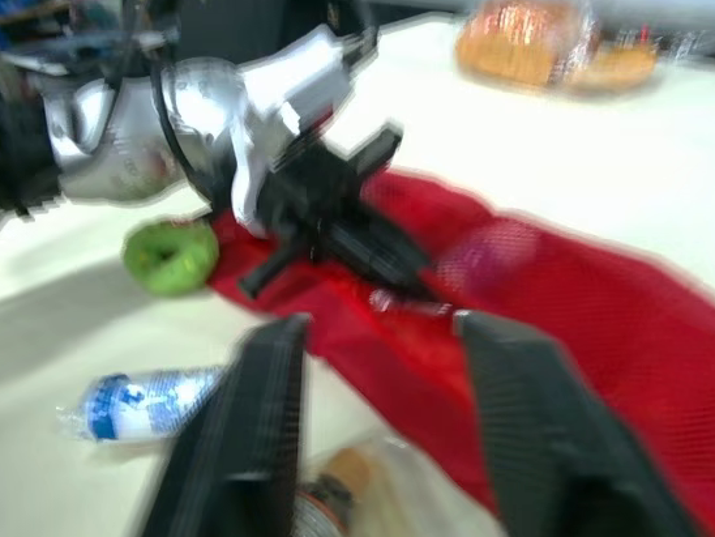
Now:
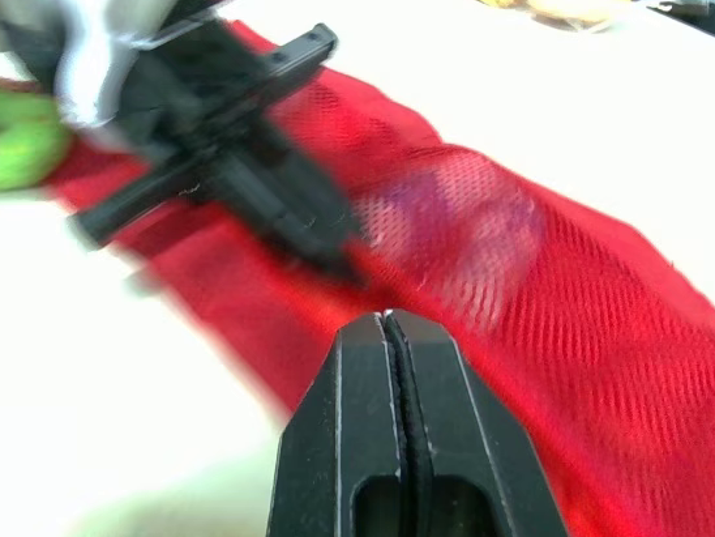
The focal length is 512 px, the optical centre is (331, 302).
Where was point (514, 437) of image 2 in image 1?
on the gripper
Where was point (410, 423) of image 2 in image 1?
on the gripper
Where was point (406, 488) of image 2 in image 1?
on the gripper
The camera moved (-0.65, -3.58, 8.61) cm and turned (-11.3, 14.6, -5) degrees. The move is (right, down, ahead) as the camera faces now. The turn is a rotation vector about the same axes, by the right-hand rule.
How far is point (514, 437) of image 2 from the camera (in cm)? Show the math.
Same point in image 1: it moves with the camera, so can't triangulate
Depth ≈ 6.3 cm
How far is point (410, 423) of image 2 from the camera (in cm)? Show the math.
Same point in image 1: it moves with the camera, so can't triangulate
Depth ≈ 6.4 cm
